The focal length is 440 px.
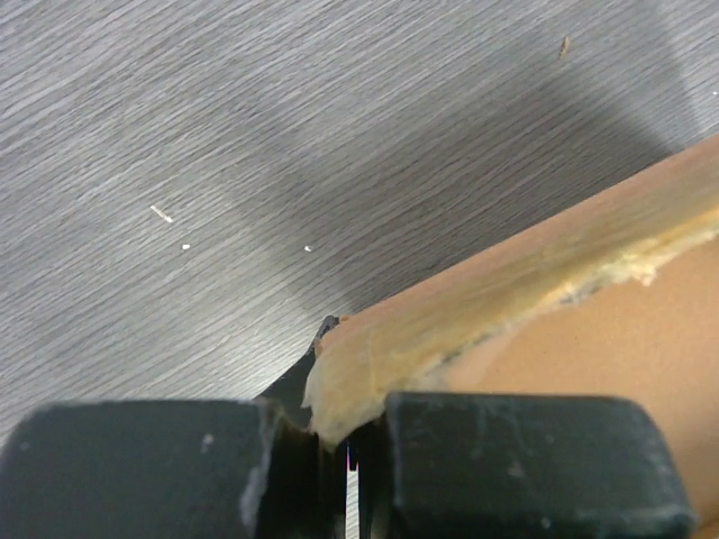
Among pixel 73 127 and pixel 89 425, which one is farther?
pixel 73 127

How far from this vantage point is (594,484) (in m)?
0.031

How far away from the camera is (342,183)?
204 millimetres

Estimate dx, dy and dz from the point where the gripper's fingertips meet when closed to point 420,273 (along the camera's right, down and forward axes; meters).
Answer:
(0.033, -0.018, 0.070)

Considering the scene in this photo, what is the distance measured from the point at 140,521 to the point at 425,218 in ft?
0.638

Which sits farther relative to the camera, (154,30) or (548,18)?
(548,18)

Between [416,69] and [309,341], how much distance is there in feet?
0.451

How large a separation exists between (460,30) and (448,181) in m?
0.067

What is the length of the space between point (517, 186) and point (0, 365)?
25.8 centimetres

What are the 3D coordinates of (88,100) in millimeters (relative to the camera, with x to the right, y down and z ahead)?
(-114, -72, 183)

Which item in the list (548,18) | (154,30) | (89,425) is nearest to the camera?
(89,425)

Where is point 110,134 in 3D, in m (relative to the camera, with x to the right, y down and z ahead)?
(-0.107, -0.059, 0.187)

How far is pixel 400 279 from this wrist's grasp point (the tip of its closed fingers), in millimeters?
74

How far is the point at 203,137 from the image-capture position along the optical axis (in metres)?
0.192

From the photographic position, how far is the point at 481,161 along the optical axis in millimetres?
211

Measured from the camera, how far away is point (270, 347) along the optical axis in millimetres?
217

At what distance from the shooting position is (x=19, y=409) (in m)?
0.207

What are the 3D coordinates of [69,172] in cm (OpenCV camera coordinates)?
(-12.5, -4.3, 18.8)

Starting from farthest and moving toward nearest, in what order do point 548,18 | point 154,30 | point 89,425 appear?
1. point 548,18
2. point 154,30
3. point 89,425

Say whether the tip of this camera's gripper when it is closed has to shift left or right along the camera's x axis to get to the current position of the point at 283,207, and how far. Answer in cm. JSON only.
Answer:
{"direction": "left", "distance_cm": 3.2}

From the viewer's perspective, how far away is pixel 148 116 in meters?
0.187

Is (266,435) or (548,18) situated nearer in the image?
(266,435)

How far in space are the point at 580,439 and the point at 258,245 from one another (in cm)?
18.6

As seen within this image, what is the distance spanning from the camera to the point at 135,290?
20.2 cm

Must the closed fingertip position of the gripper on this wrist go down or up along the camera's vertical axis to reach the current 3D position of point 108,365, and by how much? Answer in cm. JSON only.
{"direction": "down", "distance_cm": 2.6}

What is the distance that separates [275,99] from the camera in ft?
0.632
